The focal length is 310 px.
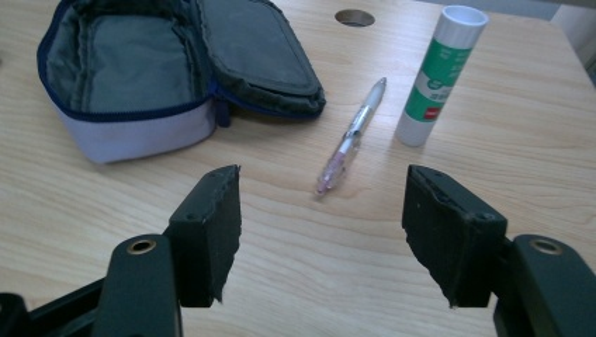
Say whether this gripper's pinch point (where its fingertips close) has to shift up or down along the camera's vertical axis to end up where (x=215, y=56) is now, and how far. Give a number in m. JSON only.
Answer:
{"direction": "up", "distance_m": 0.087}

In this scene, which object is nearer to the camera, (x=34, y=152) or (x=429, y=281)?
(x=429, y=281)

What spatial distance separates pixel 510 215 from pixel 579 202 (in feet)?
0.178

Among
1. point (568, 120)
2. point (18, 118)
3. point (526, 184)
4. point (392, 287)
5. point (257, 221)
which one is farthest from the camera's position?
point (568, 120)

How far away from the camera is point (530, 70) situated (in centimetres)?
31.4

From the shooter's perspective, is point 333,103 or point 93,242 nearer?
point 93,242

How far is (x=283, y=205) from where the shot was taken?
0.657 ft

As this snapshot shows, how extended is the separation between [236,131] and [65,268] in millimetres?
139

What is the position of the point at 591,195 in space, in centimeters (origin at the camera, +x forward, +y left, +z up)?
(21.3, -20.6, -1.9)

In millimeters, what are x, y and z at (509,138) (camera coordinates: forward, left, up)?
(249, -174, 25)

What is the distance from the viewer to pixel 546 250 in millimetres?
64

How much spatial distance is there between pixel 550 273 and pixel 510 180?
0.639 ft

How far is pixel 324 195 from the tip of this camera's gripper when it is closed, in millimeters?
96

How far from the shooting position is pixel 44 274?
167mm

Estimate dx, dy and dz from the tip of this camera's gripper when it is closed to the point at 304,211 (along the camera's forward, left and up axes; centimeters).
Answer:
(8.6, 0.4, -2.1)

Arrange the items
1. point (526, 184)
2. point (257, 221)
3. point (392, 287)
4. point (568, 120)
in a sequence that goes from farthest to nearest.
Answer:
point (568, 120)
point (526, 184)
point (257, 221)
point (392, 287)

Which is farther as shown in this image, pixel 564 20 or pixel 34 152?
pixel 564 20

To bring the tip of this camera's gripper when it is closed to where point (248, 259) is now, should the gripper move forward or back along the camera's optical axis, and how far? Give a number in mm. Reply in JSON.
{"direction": "forward", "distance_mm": 64}

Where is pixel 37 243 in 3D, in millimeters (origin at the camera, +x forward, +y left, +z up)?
(178, 153, -44)

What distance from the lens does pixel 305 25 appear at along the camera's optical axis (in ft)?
1.177

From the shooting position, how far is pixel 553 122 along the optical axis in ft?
0.861

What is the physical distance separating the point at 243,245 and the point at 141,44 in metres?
0.234

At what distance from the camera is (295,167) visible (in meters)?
0.221

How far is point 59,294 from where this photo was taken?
0.161 meters

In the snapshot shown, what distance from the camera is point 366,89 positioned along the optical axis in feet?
0.935
